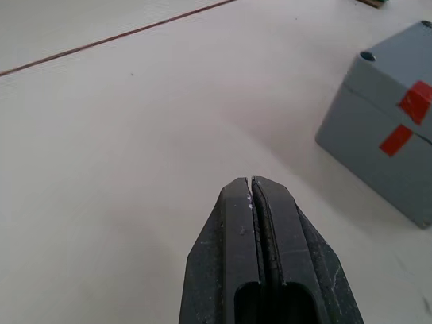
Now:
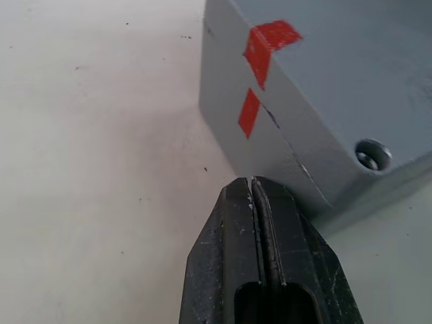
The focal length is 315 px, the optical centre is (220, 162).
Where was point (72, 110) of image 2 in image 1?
[266, 112]
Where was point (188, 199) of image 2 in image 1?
[333, 187]
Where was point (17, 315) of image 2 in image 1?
hidden
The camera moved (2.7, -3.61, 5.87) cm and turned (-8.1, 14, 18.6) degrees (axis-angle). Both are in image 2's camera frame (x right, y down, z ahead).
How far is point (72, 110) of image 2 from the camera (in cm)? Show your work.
Same point in image 1: (266, 112)
Lens distortion: small
Without the rotation = (266, 112) rotated by (8.1, -14, -18.6) degrees = (164, 65)
Disparity in x = 164 - 72 = 92 px
Pixels from centre = 164 - 220 = -56 px
Depth = (focal length × move right - pixels from centre × move ahead) / disparity = (315 × 2.7 - (-56) × 5.87) / 92 = (850.5 - (-328.72)) / 92 = 1179.22 / 92 = 12.8 cm
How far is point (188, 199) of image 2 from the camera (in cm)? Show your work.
Same point in image 1: (333, 187)
Lens distortion: small
Without the rotation = (333, 187) rotated by (8.1, -14, -18.6) degrees = (248, 119)
Disparity in y = 119 - 199 = -80 px
Pixels from centre = 119 - 162 = -43 px
Depth = (focal length × move down - pixels from centre × move ahead) / disparity = (315 × (-3.61) - (-43) × 5.87) / (-80) = (-1137.15 - (-252.41)) / (-80) = -884.74 / (-80) = 11.1 cm
